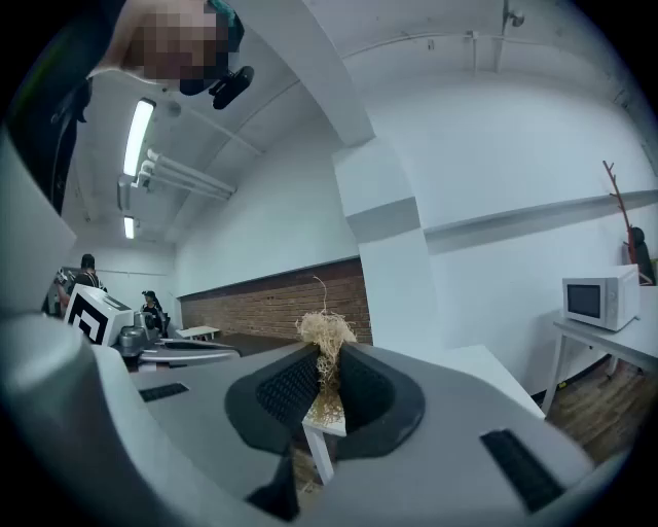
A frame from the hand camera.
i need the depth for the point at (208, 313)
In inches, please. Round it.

About 90 in

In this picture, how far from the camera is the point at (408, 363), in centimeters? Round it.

About 7 cm

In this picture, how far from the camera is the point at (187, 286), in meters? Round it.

About 2.62 m

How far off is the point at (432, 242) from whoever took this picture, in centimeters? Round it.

About 95 cm

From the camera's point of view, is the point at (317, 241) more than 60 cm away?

Yes

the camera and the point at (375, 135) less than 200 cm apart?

Yes

